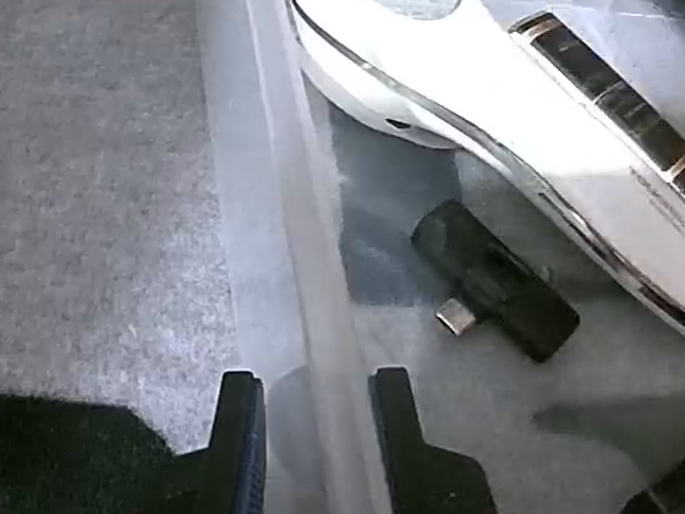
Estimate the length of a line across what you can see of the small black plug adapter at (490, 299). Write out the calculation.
Real span ≈ 4.4 cm
Opposite edges: (414, 228), (551, 356)
Span in pixels = √((551 − 414)² + (356 − 228)²) = 187 px
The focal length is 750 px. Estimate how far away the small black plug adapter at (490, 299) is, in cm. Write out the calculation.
Distance from the camera = focal length × real span ÷ span in pixels = 750 × 4.4 ÷ 187 = 17.6 cm
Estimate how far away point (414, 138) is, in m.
0.186
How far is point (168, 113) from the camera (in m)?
0.189
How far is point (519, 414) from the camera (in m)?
0.159
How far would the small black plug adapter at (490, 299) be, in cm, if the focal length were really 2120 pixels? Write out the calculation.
Distance from the camera = focal length × real span ÷ span in pixels = 2120 × 4.4 ÷ 187 = 49.9 cm
